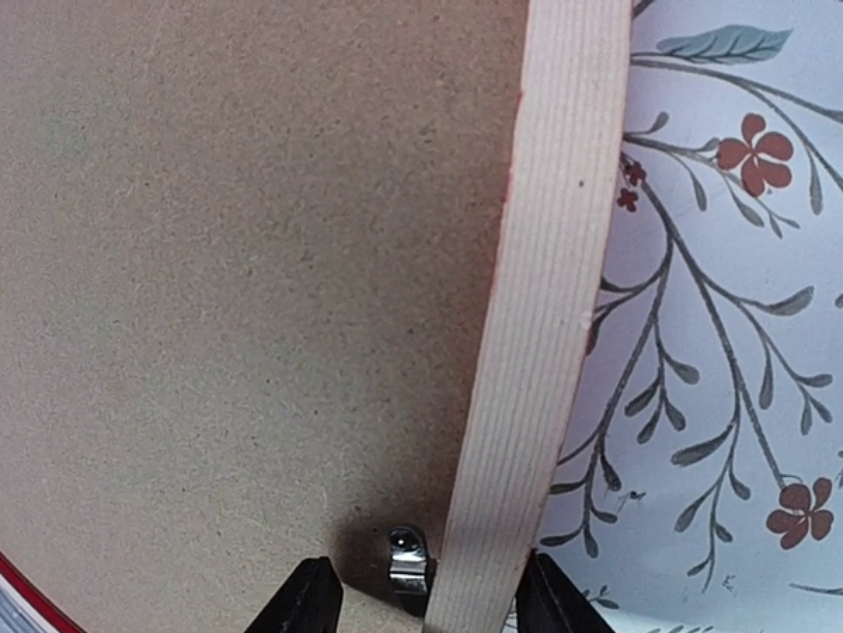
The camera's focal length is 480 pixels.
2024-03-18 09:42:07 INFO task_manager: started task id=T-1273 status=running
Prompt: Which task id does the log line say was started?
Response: T-1273

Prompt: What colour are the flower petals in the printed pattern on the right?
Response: The petals are a brownish red.

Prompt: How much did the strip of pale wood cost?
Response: Can't tell from the photo.

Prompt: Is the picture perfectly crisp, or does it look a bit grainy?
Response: A bit grainy.

